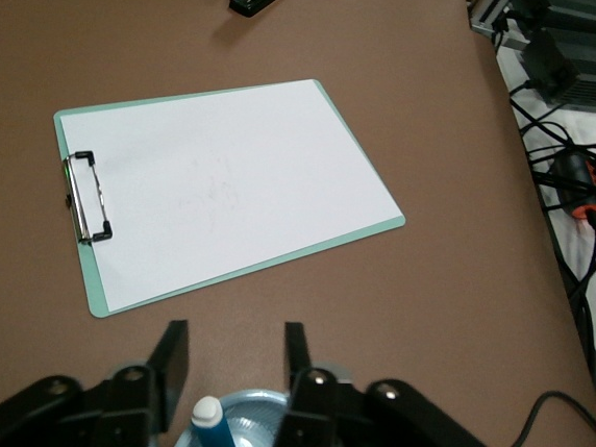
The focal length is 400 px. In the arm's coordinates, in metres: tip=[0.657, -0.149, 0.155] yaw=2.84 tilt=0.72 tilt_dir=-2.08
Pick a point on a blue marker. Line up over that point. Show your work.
Blue marker: at (210, 425)
Where the gripper would land: (211, 397)
Offset right in the image: about -0.007 m
Offset up in the image: about -0.025 m
Image right, in the arm's axes = (cos(yaw), sin(yaw)) = (cos(2.84), sin(2.84)) = (-0.955, 0.297)
Image up, in the arm's axes = (-sin(yaw), cos(yaw)) = (-0.297, -0.955)
Move = offset right * image right + offset up * image up = -0.007 * (-0.955, 0.297) + (-0.025) * (-0.297, -0.955) = (0.014, 0.022) m
Target = tip + move = (0.657, -0.149) + (0.014, 0.022) = (0.671, -0.127) m
Distance to move = sqrt(0.014^2 + 0.022^2) = 0.026 m
Already lined up (within 0.02 m)? 0.026 >= 0.02, so no
